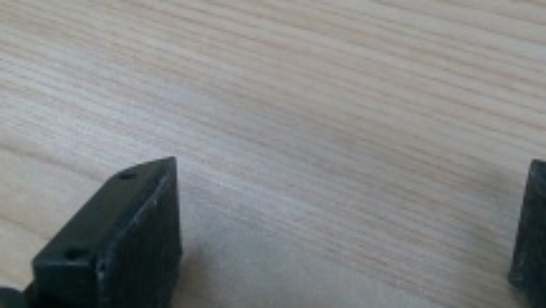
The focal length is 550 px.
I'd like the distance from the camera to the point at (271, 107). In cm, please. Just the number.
12.5

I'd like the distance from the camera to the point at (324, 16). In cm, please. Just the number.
13.9

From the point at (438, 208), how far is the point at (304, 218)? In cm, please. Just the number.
2.7

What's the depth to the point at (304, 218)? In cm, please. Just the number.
11.1

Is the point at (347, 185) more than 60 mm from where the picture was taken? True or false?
True.

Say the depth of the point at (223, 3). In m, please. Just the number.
0.142

